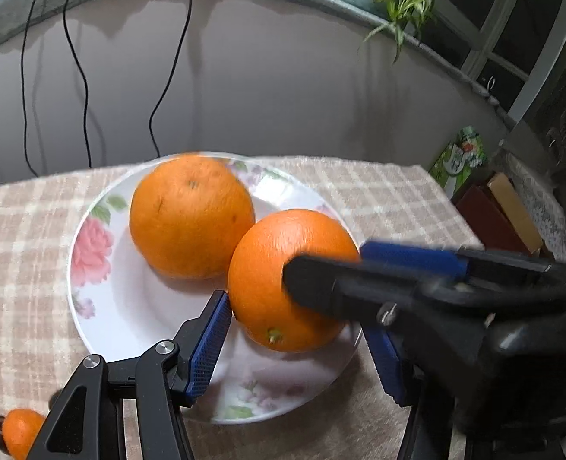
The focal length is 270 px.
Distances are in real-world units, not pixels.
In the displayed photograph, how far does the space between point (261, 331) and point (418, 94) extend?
59.6 cm

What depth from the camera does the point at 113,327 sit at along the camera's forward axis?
105 millimetres

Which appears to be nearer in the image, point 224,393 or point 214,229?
point 224,393

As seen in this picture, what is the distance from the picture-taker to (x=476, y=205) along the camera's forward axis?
618 mm

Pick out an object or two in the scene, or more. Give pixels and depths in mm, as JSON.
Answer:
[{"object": "flowered plate", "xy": [98, 285], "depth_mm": 114}]

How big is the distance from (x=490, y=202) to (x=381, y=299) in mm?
763

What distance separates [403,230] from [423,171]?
0.164 m

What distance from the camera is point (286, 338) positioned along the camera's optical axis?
0.323ft

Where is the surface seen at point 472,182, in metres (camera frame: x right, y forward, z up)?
(0.558, 0.629, 0.138)

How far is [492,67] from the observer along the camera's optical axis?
1.196m

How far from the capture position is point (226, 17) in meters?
0.268

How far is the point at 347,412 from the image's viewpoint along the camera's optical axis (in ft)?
0.423

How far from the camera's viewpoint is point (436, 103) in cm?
51.2

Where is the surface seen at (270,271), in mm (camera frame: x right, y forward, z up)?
(-5, 99, -16)

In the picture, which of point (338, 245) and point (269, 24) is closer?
point (338, 245)

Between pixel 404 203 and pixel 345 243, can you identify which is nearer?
pixel 345 243

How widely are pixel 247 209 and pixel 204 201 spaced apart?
2.7 cm

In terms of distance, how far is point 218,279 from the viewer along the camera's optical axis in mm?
159
